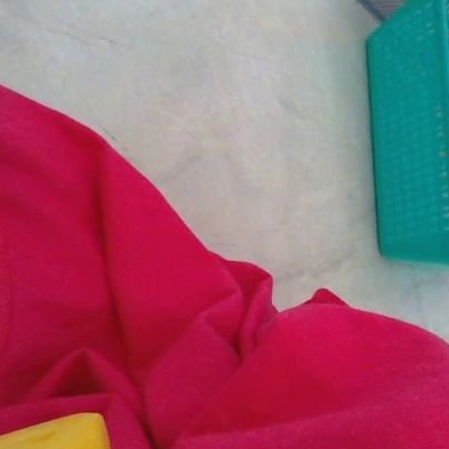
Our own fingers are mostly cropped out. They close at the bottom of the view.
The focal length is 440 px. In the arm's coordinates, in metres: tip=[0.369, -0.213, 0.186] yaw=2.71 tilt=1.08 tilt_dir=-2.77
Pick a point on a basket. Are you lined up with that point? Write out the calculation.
Basket: at (431, 136)
Where the gripper would land if lowered straight down: (4, 408)
Gap right in the picture: about 0.338 m
Gap up in the picture: about 0.249 m
Picture right, in the arm's axes = (cos(yaw), sin(yaw)) = (cos(2.71), sin(2.71)) = (-0.908, 0.418)
Picture up, in the arm's axes = (-sin(yaw), cos(yaw)) = (-0.418, -0.908)
Move = gap right * picture right + gap up * picture up = 0.338 * (-0.908, 0.418) + 0.249 * (-0.418, -0.908) = (-0.411, -0.085) m
Target = tip + move = (0.369, -0.213) + (-0.411, -0.085) = (-0.042, -0.298) m
Distance to move = sqrt((-0.411)^2 + (-0.085)^2) = 0.420 m
Lined up (within 0.02 m)? 0.420 >= 0.02, so no
